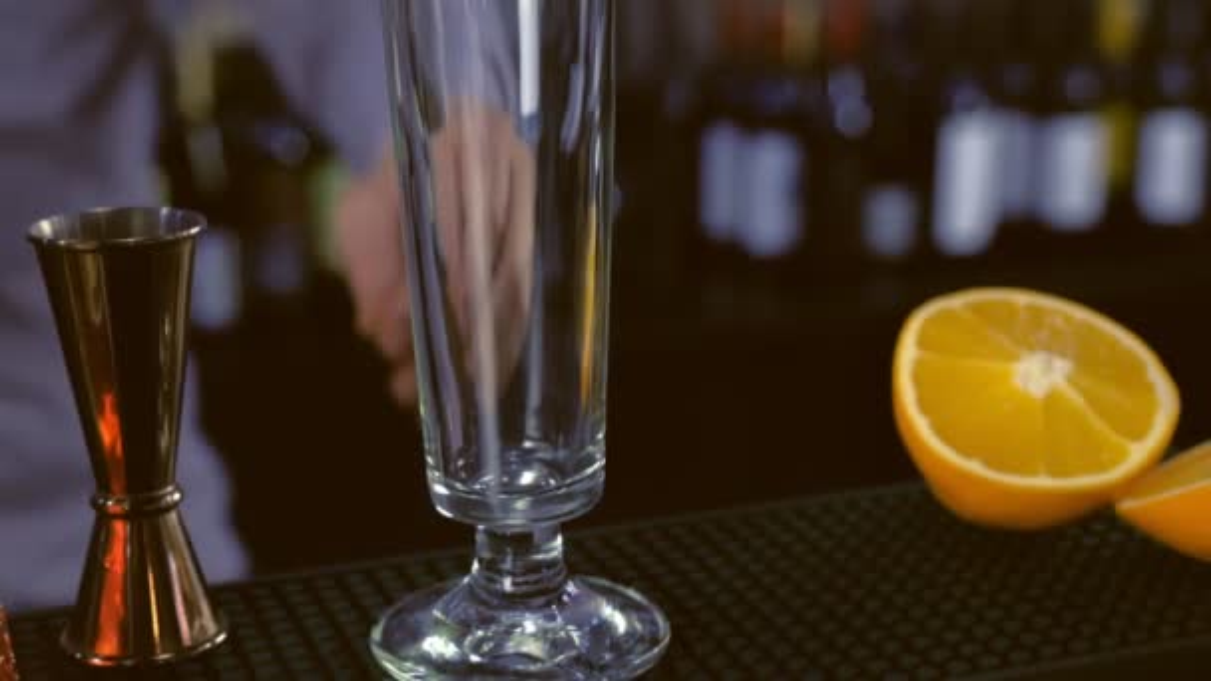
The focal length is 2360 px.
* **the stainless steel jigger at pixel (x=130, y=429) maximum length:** 107 mm
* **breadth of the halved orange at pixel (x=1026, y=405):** 77 mm
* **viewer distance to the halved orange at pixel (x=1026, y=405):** 639 mm
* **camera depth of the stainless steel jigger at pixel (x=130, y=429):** 554 mm
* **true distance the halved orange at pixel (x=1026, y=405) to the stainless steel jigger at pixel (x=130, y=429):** 241 mm
